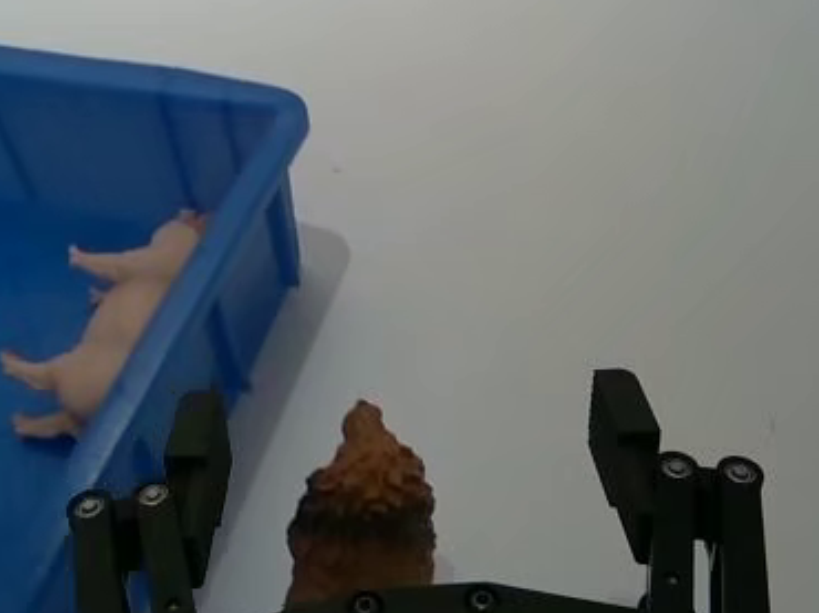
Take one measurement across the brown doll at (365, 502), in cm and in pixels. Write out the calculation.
Physical size ≈ 3.0 cm
Endpoints: (299, 502), (434, 502)
Size in the image = 434 - 299 = 135 px
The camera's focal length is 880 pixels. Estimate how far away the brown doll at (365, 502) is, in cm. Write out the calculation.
Depth = focal length × physical size / size in the image = 880 × 3.0 / 135 = 19.6 cm
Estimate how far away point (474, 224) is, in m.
0.338
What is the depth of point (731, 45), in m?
0.408
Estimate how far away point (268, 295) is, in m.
0.298
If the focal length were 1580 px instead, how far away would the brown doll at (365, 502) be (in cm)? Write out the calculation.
Depth = focal length × physical size / size in the image = 1580 × 3.0 / 135 = 35.1 cm
